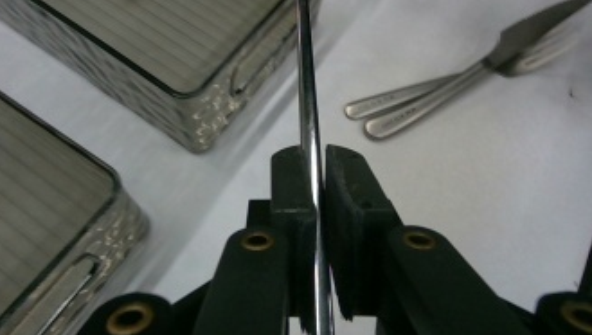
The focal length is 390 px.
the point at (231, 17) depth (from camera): 30 centimetres
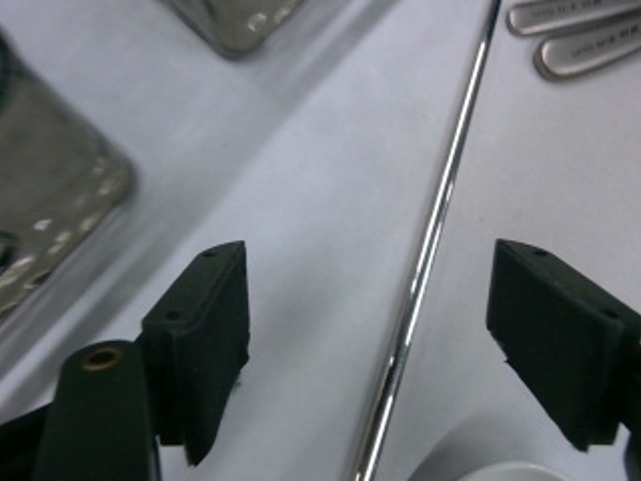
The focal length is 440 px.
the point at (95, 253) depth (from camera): 15 centimetres
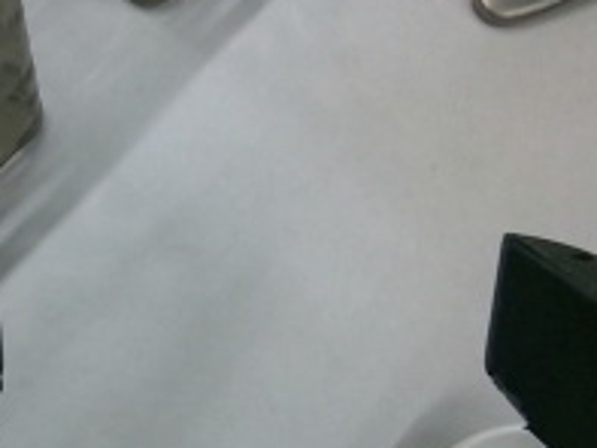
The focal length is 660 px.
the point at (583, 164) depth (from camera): 23 centimetres
